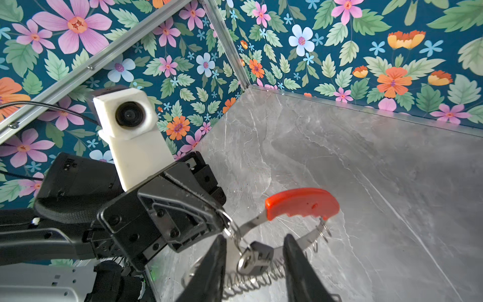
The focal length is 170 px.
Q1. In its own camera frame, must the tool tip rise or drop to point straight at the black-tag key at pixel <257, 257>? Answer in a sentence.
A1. For the jaws to point directly at the black-tag key at pixel <257, 257>, the camera frame direction is down.

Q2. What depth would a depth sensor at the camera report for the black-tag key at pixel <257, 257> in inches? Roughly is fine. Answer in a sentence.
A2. The camera is separated from the black-tag key at pixel <257, 257> by 4 inches.

